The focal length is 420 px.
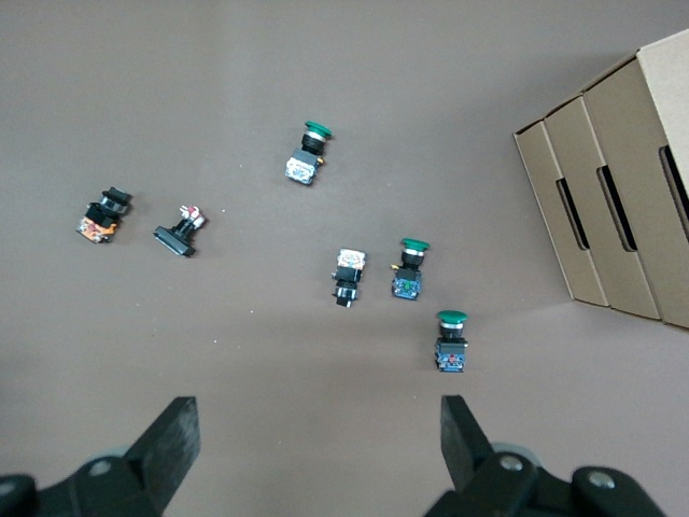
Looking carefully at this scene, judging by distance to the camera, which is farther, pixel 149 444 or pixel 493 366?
pixel 493 366

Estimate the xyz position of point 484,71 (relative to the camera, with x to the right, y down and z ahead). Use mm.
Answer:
(184, -252, 553)

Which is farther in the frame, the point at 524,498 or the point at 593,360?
the point at 593,360

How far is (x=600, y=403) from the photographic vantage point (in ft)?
1.879

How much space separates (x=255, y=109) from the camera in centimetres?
56.4

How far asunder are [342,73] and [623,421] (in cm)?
61.5

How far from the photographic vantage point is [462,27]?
1.809 ft

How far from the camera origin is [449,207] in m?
0.564

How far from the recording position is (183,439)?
0.137m

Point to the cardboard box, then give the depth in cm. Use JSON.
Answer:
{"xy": [624, 194], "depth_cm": 38.3}

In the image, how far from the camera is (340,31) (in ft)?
1.824

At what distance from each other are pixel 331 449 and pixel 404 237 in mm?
316

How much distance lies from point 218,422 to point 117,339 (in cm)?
18.4

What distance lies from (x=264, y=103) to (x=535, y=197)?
388mm

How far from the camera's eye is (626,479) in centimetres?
9.7

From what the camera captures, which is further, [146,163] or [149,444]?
[146,163]

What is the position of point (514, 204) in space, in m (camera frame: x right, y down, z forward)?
(0.225, -0.076, 0.561)

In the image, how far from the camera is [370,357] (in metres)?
0.578
